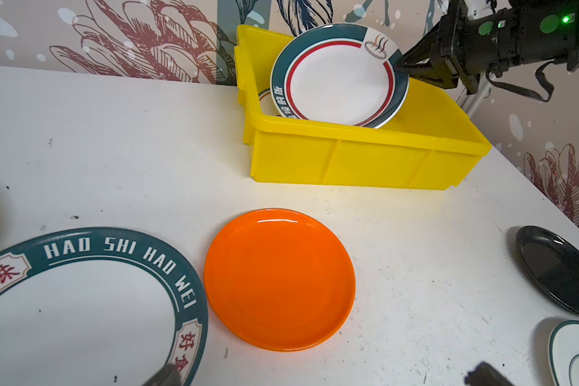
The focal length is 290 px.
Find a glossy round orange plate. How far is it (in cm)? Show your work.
Pixel: (280, 278)
Endpoints: (204, 280), (355, 280)
Span in the image = 355 - 204 = 151 px
Actual span: about 15.1 cm
Distance = focal length * actual span / span in the image = 290 * 15.1 / 151 = 29.0 cm
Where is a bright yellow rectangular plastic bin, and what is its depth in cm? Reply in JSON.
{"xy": [355, 159], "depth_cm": 39.9}
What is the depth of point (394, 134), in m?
0.377
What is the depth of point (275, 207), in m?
0.370
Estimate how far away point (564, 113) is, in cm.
62.7
